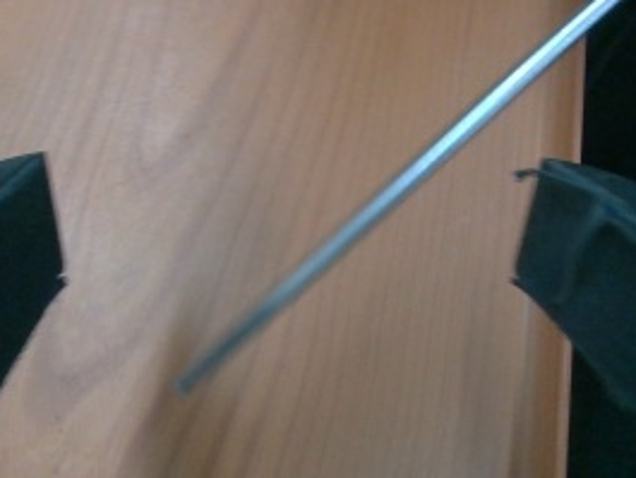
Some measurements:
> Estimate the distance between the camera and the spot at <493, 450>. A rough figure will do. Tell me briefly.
Estimated at 163 mm.
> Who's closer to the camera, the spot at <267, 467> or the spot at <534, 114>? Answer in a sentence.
The spot at <267, 467> is in front.
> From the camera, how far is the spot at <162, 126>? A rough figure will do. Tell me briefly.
Roughly 173 mm from the viewpoint.
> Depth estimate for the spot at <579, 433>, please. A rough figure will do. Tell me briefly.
Roughly 190 mm.
